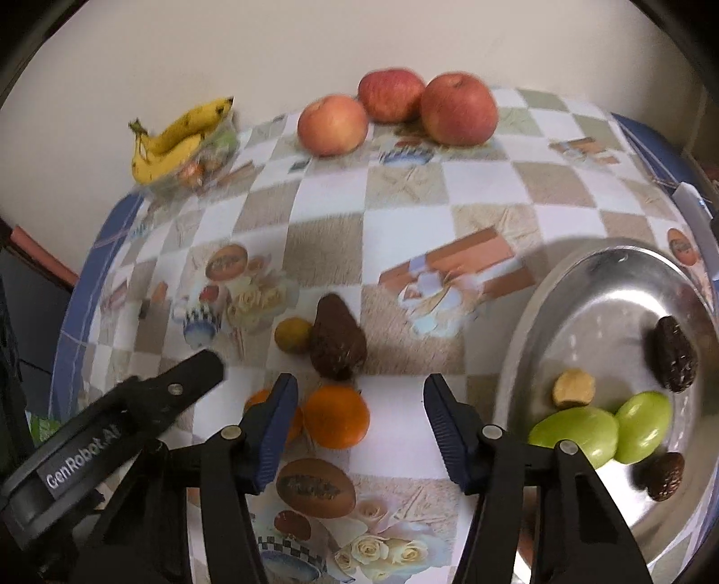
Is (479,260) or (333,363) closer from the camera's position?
(333,363)

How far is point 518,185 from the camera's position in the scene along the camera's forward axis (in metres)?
0.178

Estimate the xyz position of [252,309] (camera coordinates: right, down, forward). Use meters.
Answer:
(-0.082, 0.000, 0.204)

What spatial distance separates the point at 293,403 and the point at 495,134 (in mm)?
303

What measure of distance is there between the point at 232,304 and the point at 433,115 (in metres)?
0.240

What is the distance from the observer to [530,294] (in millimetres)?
151

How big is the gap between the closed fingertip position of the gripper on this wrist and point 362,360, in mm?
24

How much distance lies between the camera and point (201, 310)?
0.719 ft

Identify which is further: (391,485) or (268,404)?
(391,485)

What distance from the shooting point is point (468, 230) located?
0.175m

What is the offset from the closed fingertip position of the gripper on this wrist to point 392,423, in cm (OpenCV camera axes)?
(1.8, 2.9, 1.9)

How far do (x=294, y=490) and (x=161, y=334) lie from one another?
19.9cm

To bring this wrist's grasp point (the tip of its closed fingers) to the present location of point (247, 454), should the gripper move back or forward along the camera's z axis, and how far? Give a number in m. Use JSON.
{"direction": "back", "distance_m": 0.059}

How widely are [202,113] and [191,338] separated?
27.8 centimetres

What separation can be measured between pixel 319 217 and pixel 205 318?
0.131m

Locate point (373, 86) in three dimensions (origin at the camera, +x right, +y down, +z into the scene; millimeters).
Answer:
(16, -233, 220)

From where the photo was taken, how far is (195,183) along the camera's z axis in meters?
0.305

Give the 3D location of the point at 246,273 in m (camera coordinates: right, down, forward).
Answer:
(-0.094, -0.030, 0.218)

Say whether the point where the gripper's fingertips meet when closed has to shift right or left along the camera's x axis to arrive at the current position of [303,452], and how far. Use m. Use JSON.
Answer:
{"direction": "left", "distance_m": 0.035}

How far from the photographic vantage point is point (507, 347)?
14.6 centimetres

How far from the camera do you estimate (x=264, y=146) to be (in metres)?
0.314

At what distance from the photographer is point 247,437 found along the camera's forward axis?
0.075 meters

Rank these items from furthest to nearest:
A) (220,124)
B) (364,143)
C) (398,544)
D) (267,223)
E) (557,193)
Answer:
(220,124) > (364,143) > (267,223) > (557,193) > (398,544)

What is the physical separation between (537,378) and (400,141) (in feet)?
0.809

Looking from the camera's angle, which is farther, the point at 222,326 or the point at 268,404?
the point at 222,326

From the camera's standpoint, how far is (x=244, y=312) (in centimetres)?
20.5

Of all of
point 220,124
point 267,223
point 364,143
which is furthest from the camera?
point 220,124
